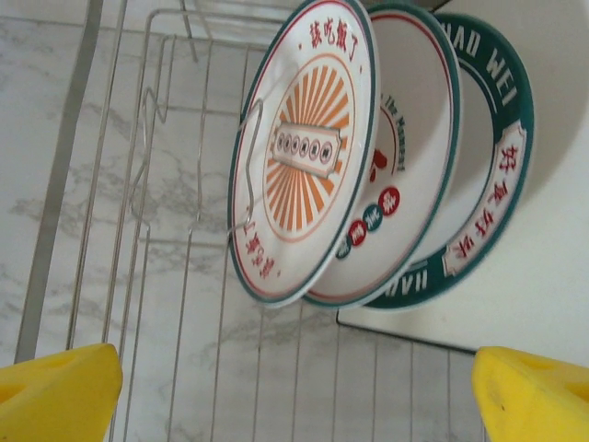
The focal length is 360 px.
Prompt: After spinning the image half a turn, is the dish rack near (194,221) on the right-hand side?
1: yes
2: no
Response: 1

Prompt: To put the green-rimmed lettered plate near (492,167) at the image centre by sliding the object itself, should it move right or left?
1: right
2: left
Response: 2

